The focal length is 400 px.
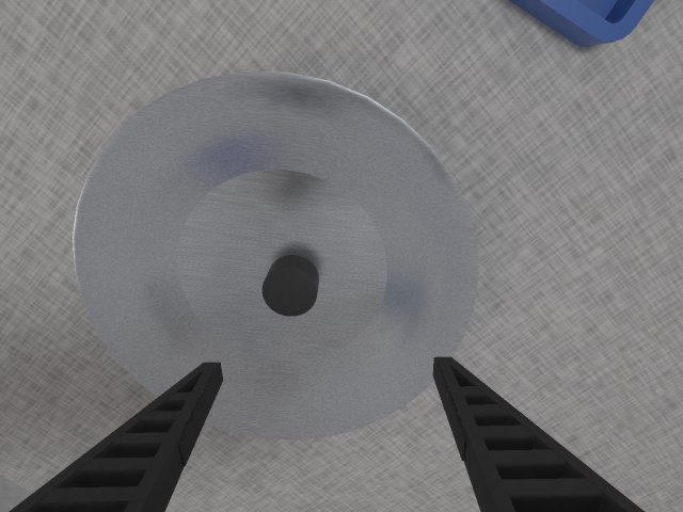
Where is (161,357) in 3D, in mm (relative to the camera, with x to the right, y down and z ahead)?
(-104, 59, 228)

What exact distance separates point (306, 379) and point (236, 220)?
0.105 m

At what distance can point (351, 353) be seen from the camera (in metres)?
0.237

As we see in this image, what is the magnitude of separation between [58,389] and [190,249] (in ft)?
0.472

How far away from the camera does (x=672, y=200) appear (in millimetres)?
205

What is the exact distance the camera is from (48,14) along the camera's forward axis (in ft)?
0.583

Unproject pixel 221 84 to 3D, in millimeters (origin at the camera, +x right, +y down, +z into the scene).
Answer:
(-50, -72, 167)

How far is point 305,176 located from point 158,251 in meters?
0.089

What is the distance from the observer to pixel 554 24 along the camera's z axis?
0.561 ft

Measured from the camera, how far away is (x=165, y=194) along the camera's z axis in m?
0.198

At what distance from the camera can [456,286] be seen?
20.4 centimetres

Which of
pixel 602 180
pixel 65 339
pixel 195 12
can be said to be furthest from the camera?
pixel 65 339

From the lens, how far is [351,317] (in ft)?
0.754

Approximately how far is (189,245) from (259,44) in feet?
0.352

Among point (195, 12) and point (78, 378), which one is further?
point (78, 378)

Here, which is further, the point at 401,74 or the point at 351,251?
the point at 351,251

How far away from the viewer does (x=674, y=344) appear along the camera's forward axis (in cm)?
23.8

